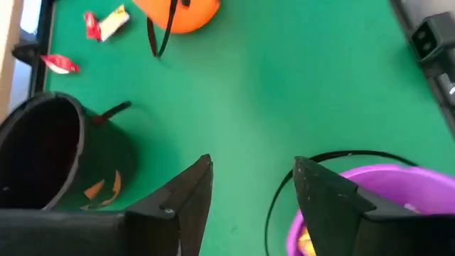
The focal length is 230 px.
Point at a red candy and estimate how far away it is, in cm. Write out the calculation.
Location: (59, 63)
Edges: (60, 55), (60, 73)
Apparent span = 73 - 55 = 18 px
Real span: about 4.0 cm
Distance from the camera = focal length * real span / apparent span = 230 * 4.0 / 18 = 51.1 cm
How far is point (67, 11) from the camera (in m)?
0.59
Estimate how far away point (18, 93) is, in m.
0.56
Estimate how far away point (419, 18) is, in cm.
34.2
